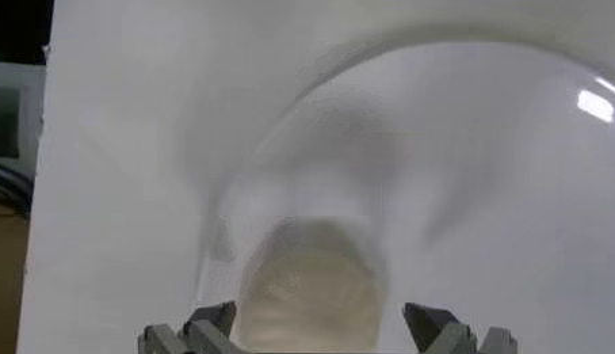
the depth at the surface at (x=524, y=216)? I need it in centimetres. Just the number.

26.4

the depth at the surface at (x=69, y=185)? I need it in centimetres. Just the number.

26.8

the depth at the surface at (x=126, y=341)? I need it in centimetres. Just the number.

26.0

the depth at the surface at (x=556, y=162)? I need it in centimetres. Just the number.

26.5

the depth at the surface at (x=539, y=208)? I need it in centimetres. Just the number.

26.4

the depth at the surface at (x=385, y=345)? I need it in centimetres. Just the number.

25.9

